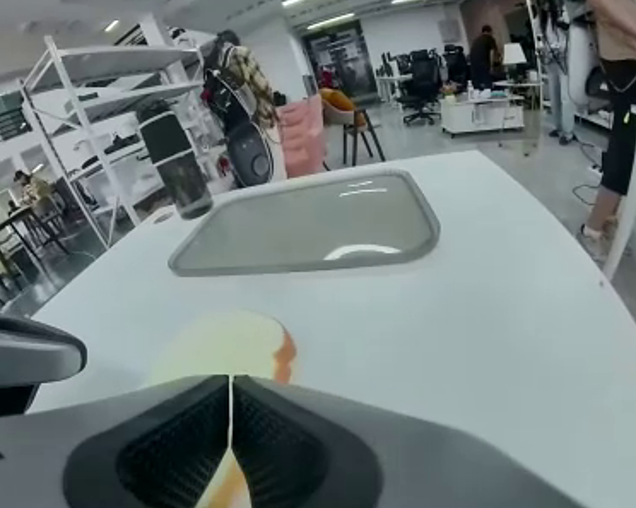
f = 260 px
Q: What's the depth of the surface at (88, 322) in this frame, in cm? Round it. Just the number.
A: 27
Q: What's the camera's distance to the surface at (428, 207), in cm? Round it. Just the number.
A: 33
Q: Say the depth of the bread at (233, 342). Measure in cm. Round it. Just the number.
A: 18
Q: Which has more distance from the camera: the surface at (197, 454) or the surface at (235, 274)?
A: surface at (235, 274)
Q: Please give distance of the bread at (233, 342) from the surface at (88, 322). Measure in cm. Round it. Just the number.
A: 29
Q: Tell me: the surface at (77, 101) or the surface at (158, 288), which is nearer the camera?
A: surface at (158, 288)
Q: Find out if the surface at (175, 65) is farther than 200 centimetres from the camera
Answer yes or no.
A: Yes.
